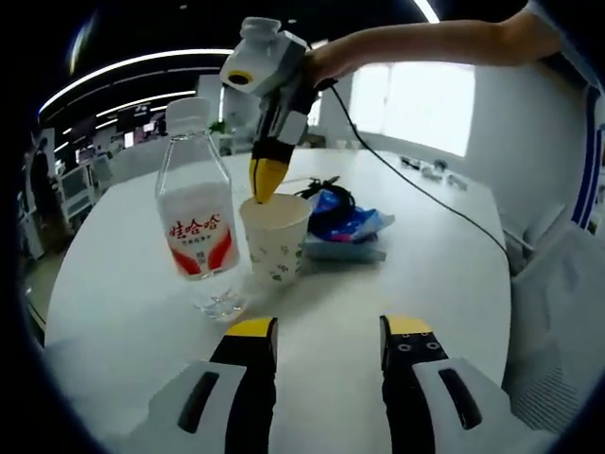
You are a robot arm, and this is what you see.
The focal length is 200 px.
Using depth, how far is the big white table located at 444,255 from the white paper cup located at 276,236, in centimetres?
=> around 27.0 cm
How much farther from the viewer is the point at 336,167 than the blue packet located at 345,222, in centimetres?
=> around 47.6 cm
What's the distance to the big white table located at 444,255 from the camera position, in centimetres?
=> around 28.6 cm
